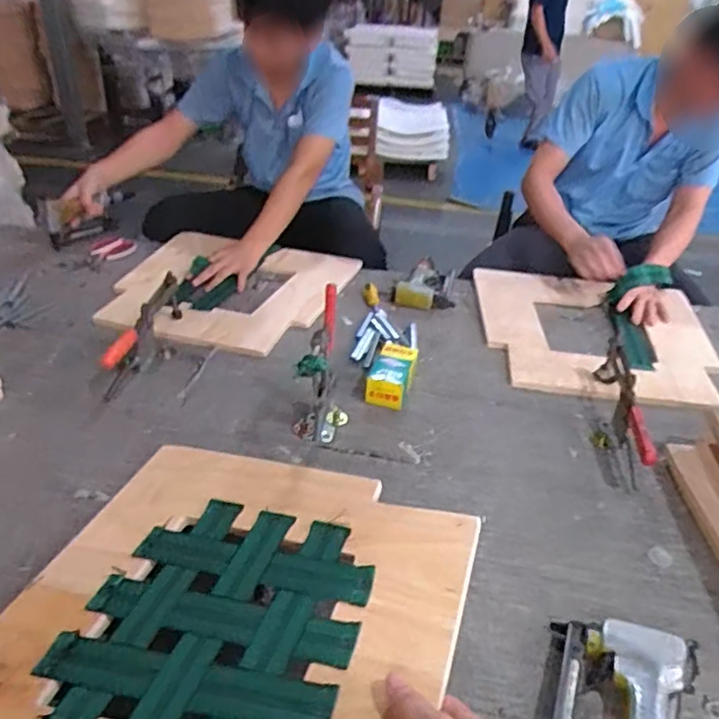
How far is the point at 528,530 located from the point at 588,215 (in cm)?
107.2

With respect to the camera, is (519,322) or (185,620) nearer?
(185,620)

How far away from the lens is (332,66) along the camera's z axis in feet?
4.578

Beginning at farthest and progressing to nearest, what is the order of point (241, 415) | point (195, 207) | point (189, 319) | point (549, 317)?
point (195, 207)
point (549, 317)
point (189, 319)
point (241, 415)

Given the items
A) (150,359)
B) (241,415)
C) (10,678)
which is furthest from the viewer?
(150,359)

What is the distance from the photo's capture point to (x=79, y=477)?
819mm

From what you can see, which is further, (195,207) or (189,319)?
(195,207)

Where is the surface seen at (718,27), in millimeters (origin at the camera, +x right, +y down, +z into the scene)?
(742, -686, 1218)

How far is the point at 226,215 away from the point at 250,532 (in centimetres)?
110.3

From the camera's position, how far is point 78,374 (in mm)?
1036

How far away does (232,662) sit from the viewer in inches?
21.33

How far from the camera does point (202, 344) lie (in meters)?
1.111

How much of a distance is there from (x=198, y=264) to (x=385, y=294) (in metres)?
0.427

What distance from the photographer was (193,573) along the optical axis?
64.0 cm

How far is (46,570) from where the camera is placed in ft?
2.193

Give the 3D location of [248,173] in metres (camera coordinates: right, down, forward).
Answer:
(-0.354, -0.595, 1.883)

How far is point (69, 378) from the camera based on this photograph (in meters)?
1.026

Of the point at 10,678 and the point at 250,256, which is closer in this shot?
the point at 10,678

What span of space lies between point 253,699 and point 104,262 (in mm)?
1138

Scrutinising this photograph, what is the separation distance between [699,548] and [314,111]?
4.229 ft

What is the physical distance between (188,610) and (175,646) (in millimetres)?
39

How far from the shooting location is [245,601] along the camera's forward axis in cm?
60.5

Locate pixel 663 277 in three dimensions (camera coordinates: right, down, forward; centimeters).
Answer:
(70.6, -19.1, 136.9)
